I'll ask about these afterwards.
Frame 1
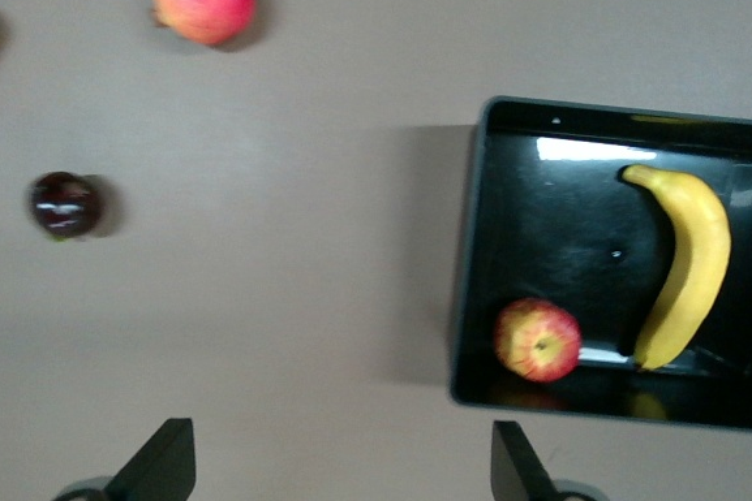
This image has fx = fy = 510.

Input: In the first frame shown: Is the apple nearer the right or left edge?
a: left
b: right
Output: b
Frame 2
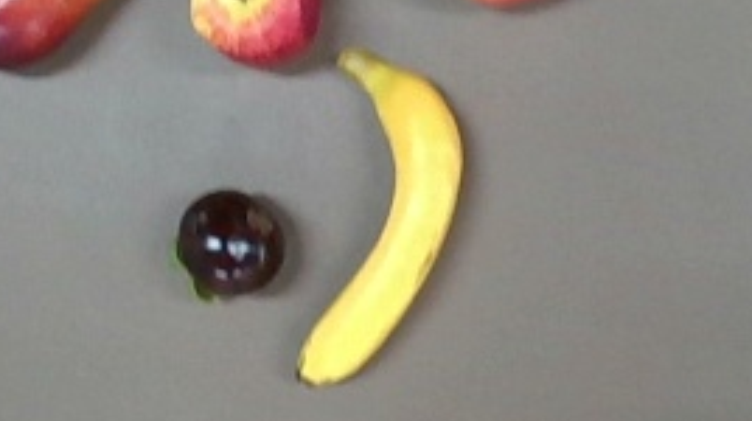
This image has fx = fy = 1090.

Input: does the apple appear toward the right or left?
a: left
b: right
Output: a
